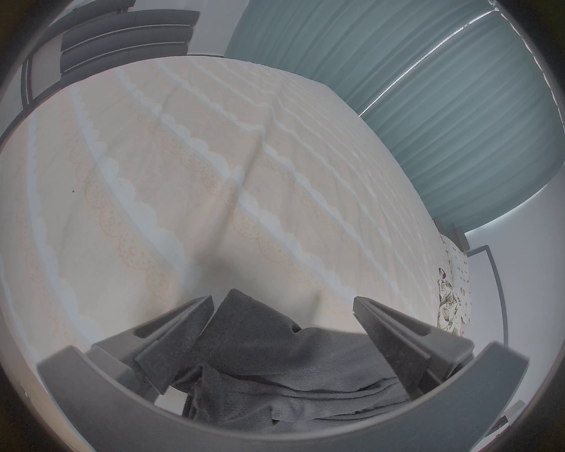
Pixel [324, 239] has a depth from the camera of 16.1 cm.
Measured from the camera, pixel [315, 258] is 14.4 cm away.
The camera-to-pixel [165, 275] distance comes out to 7.7 cm.
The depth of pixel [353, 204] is 22.5 cm.
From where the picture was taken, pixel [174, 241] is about 8.7 cm away.
